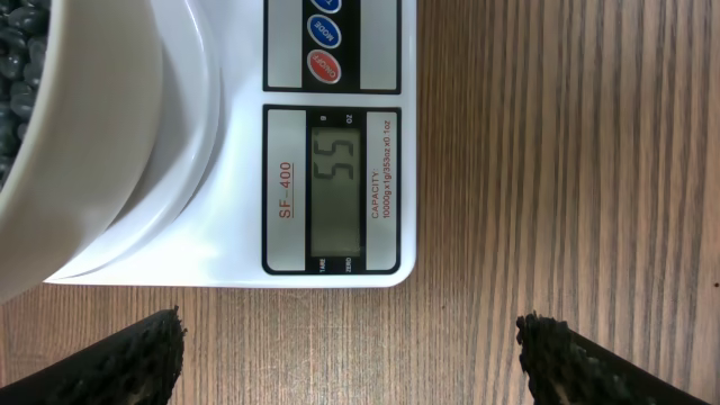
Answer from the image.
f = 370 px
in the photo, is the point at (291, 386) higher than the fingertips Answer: No.
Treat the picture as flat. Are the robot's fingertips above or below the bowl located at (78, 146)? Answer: Below.
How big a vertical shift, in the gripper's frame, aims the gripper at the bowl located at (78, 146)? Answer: Up 2 in.
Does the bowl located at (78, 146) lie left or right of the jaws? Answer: Left.
